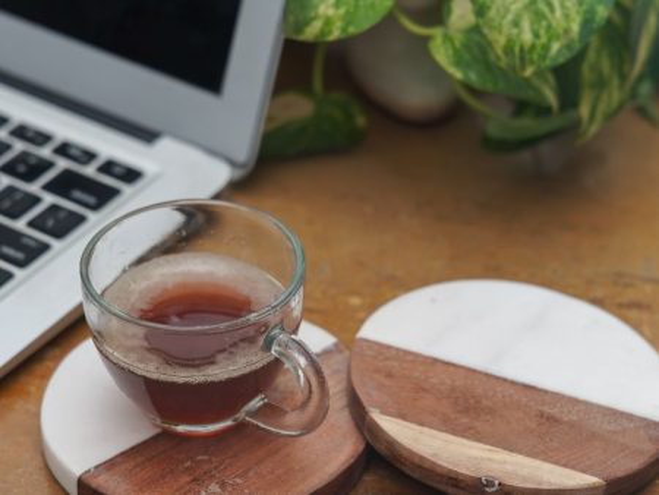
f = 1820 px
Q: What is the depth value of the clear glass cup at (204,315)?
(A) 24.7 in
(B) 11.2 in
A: (A) 24.7 in
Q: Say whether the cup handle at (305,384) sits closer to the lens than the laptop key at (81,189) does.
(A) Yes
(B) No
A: (A) Yes
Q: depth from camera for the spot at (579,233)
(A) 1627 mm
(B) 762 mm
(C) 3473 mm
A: (B) 762 mm
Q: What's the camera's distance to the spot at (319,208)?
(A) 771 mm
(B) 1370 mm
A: (A) 771 mm
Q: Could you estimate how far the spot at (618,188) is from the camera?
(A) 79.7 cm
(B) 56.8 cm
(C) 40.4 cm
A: (A) 79.7 cm
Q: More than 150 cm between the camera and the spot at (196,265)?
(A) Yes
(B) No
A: (B) No
